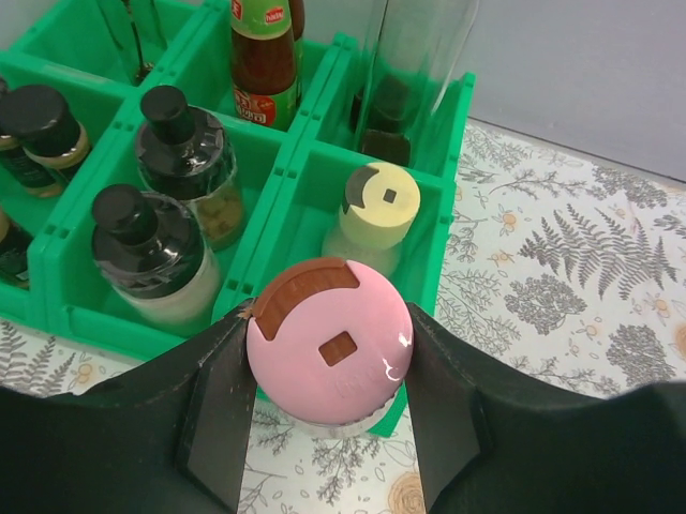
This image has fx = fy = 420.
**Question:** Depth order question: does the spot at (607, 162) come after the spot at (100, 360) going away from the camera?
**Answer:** yes

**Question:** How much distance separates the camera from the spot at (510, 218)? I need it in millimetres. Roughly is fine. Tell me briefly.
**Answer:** It's 404 millimetres away.

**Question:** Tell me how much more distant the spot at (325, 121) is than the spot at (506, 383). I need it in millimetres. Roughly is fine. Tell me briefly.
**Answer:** Looks like 261 millimetres.

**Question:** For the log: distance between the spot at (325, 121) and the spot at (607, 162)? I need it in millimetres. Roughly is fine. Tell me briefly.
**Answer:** It comes to 333 millimetres.

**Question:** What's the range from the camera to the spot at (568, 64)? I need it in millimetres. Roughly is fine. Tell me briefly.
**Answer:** Looks like 399 millimetres.

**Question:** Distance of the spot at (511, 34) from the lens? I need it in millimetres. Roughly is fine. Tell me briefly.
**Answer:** It's 388 millimetres away.

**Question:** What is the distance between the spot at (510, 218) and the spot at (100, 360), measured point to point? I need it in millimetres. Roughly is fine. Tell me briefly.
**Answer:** Approximately 373 millimetres.

